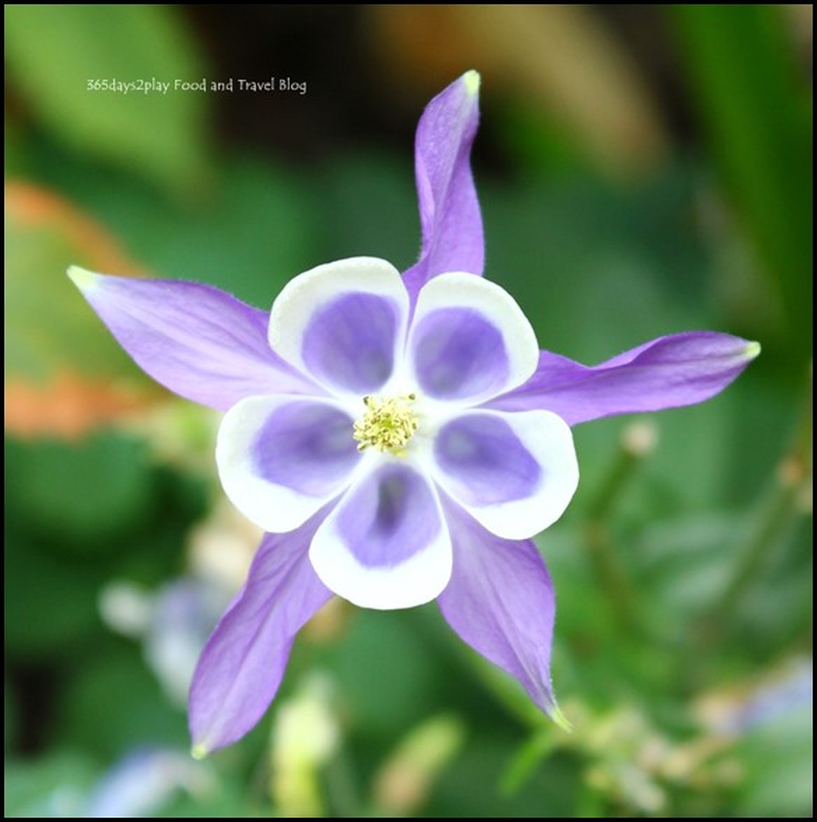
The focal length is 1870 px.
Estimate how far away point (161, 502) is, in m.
0.296
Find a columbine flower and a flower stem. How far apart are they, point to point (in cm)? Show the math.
Columbine flower: pixel (391, 436), depth ≈ 18.7 cm
Flower stem: pixel (600, 520), depth ≈ 22.2 cm
Gap across the image ≈ 2.7 cm
Depth gap = 22.2 - 18.7 = 3.5 cm
Straight-line distance = √(gap across the image² + depth gap²) = √(2.7² + 3.5²) = 4.4 cm
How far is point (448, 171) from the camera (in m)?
0.179
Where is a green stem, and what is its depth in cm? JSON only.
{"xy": [768, 518], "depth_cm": 21.8}
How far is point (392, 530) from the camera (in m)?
0.188
